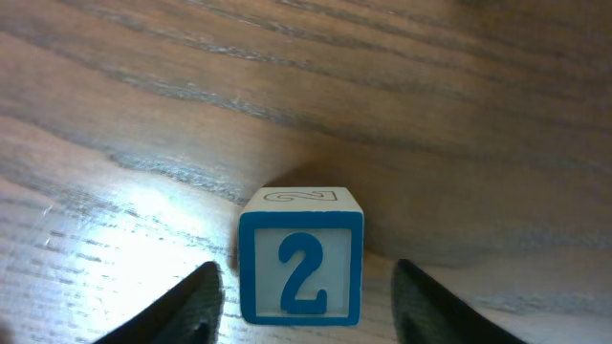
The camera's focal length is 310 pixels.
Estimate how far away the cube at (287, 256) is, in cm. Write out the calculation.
Physical span ~ 2.9 cm
Opposite edges: (238, 256), (361, 256)
Span in the image = 361 - 238 = 123 px
Depth = focal length * physical span / span in the image = 310 * 2.9 / 123 = 7.3 cm
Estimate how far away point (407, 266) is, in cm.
8.9
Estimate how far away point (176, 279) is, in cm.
10.7
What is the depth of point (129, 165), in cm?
10.2
